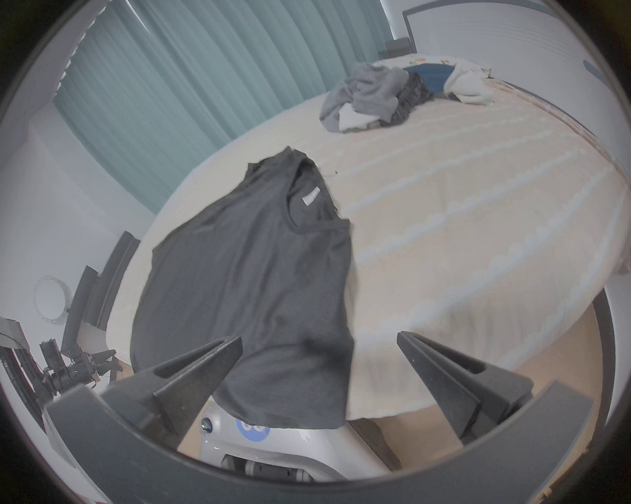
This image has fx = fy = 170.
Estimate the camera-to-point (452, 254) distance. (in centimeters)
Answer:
13.5cm.
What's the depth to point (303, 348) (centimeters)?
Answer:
14.0cm.
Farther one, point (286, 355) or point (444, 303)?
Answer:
Point (286, 355).
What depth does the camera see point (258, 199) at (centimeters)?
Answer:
31.6cm.
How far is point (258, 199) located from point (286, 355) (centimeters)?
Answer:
27.8cm.
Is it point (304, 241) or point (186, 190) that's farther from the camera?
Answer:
Point (186, 190).
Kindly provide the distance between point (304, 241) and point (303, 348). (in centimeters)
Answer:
12.4cm.
